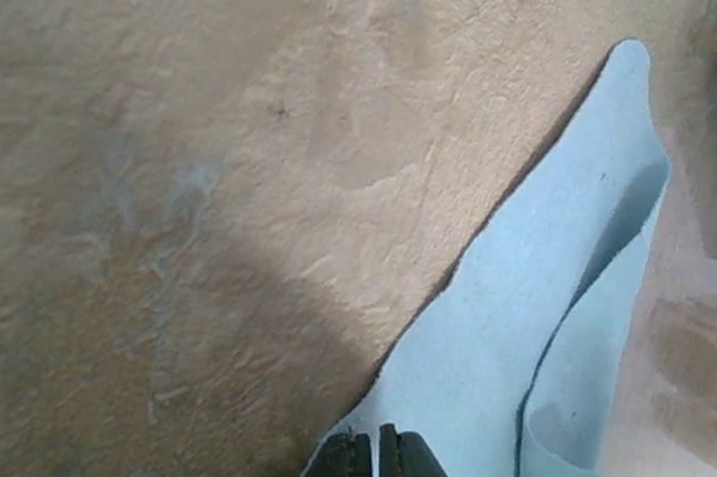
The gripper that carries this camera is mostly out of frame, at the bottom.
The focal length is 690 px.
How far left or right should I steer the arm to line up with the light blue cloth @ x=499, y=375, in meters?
right 0.023

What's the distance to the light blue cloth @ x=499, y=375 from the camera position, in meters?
0.125

